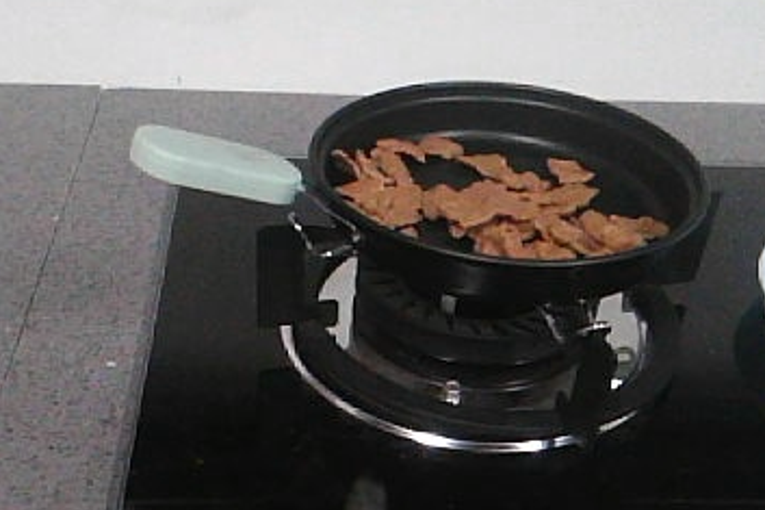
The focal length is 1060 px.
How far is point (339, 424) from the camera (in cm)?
44.4
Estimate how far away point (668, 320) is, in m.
0.495
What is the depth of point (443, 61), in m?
0.706
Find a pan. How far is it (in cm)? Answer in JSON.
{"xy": [649, 172], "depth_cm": 47.4}
